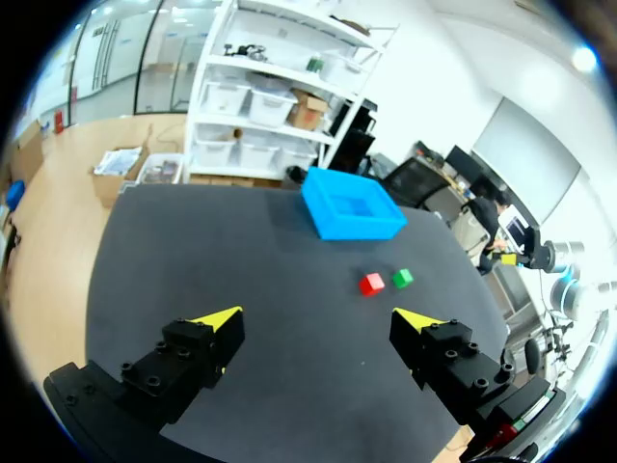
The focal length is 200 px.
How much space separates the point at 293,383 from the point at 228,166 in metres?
1.491

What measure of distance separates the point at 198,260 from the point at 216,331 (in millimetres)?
222

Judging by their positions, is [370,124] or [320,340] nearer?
[320,340]

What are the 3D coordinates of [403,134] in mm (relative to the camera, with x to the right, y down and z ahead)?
(1109, -1306, 2222)

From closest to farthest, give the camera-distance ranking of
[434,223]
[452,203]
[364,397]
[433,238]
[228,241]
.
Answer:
1. [364,397]
2. [228,241]
3. [433,238]
4. [434,223]
5. [452,203]

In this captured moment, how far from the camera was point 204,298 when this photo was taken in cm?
23.0

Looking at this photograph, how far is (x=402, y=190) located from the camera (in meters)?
1.411

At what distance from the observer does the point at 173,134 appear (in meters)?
1.699

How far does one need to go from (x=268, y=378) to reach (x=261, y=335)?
0.194ft

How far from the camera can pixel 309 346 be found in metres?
0.250

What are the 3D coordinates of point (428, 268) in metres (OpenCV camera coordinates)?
(0.319, 0.093, 0.517)

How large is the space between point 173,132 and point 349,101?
199.9cm

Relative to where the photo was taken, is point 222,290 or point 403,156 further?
point 403,156

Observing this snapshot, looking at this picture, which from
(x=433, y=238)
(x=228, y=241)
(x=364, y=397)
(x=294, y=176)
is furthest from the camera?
(x=294, y=176)

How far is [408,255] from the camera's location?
51.7 centimetres

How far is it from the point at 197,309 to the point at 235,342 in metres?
0.162

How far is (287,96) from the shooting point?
3.598 ft

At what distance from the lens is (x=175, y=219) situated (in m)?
0.283

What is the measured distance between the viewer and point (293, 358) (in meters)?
0.230

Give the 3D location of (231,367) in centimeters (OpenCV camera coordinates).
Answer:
(-10.1, 15.6, 18.8)

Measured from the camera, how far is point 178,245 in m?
0.258

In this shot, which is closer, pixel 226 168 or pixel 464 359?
pixel 464 359

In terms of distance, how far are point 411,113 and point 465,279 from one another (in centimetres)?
228.9
